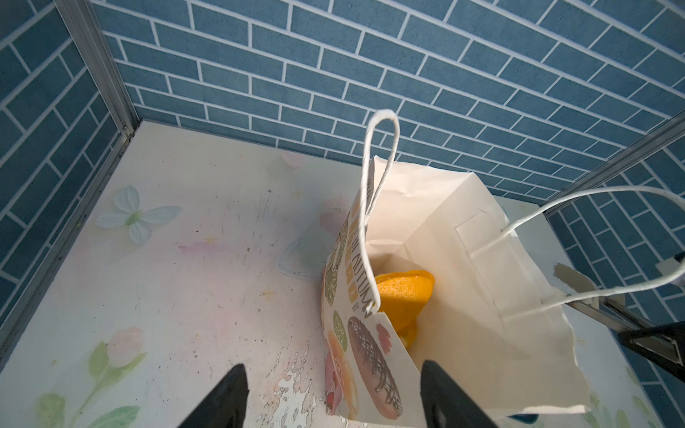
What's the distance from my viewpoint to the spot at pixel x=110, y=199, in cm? 40.7
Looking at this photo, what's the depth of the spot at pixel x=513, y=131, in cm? 57.9
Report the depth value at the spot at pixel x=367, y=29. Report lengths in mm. 406
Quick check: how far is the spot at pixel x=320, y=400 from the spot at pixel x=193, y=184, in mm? 423
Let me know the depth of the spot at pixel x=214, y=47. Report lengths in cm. 42.5
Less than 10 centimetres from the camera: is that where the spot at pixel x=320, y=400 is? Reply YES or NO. NO
